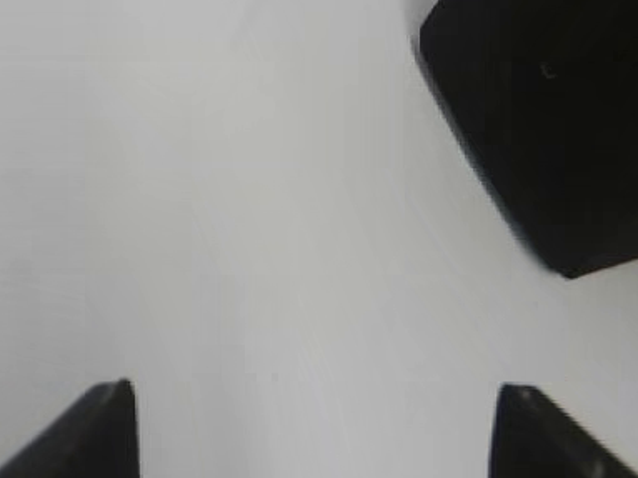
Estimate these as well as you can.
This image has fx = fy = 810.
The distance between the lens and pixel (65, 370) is 0.343 m.
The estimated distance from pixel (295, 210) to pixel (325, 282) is 0.039 m.
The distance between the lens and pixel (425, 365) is 0.367 m.
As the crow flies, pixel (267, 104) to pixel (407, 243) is 0.101 m.
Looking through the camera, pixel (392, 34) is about 0.443 m away.
